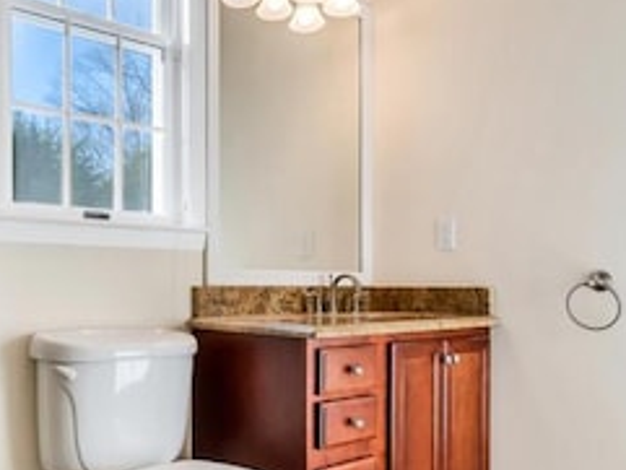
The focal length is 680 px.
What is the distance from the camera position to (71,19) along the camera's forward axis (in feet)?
6.49

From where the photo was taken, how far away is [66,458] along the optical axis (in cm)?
164

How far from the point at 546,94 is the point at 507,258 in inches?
21.2

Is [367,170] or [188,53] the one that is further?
[367,170]

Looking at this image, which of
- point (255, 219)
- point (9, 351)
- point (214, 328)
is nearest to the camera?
point (9, 351)

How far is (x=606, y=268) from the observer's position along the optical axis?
2.19m

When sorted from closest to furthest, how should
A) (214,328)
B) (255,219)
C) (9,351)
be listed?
(9,351) < (214,328) < (255,219)

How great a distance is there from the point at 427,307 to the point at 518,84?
2.72 feet

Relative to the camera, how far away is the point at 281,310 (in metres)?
2.41

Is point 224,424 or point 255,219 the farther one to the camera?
point 255,219

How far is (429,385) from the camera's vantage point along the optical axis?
2.17m

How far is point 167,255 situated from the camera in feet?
6.88

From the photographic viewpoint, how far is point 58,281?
183 centimetres

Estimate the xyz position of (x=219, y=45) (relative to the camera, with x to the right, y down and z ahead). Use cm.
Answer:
(-33, -63, 231)

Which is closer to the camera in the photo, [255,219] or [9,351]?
[9,351]

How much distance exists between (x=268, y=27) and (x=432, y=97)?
2.17 feet

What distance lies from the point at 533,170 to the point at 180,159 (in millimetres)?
1153

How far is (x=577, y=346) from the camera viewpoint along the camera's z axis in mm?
2233

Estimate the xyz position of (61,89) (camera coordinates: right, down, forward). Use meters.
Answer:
(-0.74, -0.42, 1.94)

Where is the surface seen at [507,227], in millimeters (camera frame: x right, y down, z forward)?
(636, -15, 2415)

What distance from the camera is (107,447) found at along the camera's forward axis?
1.66 m

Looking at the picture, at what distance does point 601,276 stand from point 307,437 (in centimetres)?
104

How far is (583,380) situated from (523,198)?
612 millimetres
